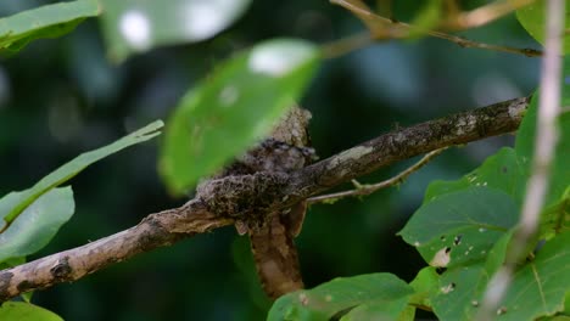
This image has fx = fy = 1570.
how far away is the thick tree branch near [409, 146] from the camera in this shot
(in feet) Return JSON. Answer: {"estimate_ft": 4.9}
